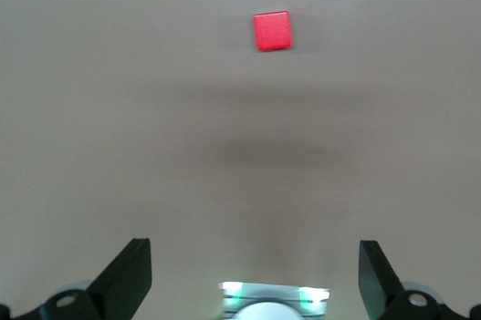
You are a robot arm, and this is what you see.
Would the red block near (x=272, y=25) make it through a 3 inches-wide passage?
yes
